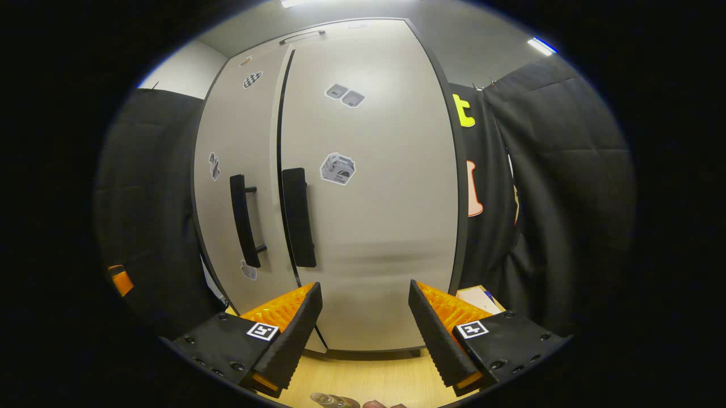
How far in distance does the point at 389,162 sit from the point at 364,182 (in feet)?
0.14

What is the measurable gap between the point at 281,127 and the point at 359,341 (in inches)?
18.79

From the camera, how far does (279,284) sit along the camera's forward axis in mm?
262

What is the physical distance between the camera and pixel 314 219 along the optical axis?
0.24m

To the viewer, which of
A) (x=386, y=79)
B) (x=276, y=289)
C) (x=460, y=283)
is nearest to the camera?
(x=386, y=79)

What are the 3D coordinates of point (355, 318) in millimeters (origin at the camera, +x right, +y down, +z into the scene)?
(-15, 225, 271)

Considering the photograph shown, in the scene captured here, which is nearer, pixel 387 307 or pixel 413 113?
pixel 413 113

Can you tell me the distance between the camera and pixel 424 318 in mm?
96

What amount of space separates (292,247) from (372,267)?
117 millimetres

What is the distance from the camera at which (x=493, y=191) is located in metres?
0.77

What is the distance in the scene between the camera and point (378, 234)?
0.24 metres

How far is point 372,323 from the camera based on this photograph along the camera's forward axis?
10.77 inches

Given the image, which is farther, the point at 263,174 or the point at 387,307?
the point at 387,307

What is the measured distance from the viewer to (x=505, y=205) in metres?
0.75

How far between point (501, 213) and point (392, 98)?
906 mm

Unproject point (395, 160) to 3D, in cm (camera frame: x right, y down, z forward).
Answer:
(4.1, -7.2, 22.9)

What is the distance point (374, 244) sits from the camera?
0.808 feet

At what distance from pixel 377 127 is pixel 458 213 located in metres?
0.18

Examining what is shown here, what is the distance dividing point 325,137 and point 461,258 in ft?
0.94

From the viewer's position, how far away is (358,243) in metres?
0.25

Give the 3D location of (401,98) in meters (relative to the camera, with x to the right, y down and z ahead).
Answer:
(0.055, -0.182, 0.215)

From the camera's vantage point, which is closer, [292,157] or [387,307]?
[292,157]

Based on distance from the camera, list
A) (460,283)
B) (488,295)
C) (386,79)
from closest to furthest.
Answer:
(386,79), (488,295), (460,283)
